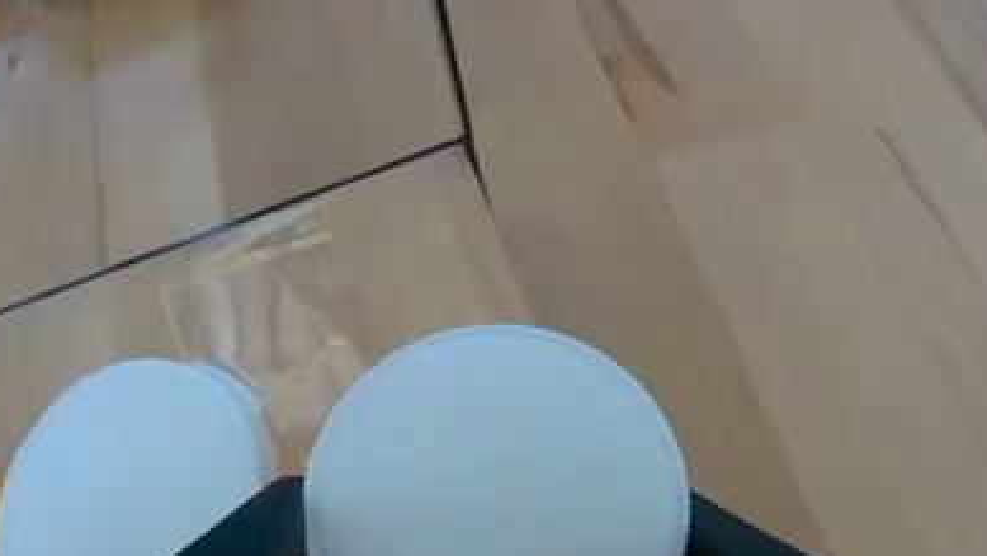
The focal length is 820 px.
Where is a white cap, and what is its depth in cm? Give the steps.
Location: (496, 473)
Endpoints: (309, 522), (686, 502)
Size in the image = √((686 − 309)² + (522 − 502)²) = 378 px
Physical size ≈ 4.4 cm
Depth = focal length × physical size ÷ size in the image = 820 × 4.4 ÷ 378 = 9.5 cm
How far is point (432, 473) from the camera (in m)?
0.100
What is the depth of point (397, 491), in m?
0.100
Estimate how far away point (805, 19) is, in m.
0.276
